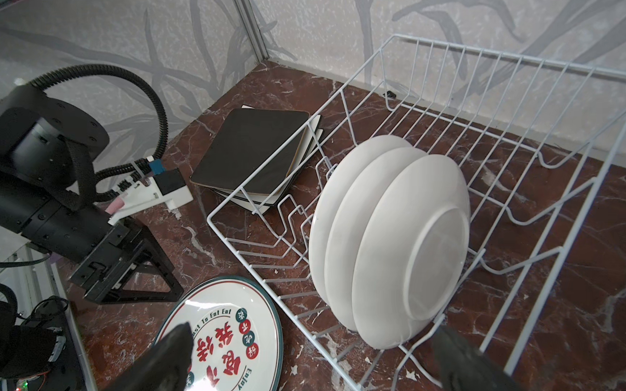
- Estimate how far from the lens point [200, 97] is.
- 72.6 centimeters
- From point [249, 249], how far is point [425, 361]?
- 29.6 centimeters
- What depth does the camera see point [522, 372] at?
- 26.8 centimeters
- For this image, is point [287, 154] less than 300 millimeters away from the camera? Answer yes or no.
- no
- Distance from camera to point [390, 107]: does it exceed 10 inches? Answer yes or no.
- yes
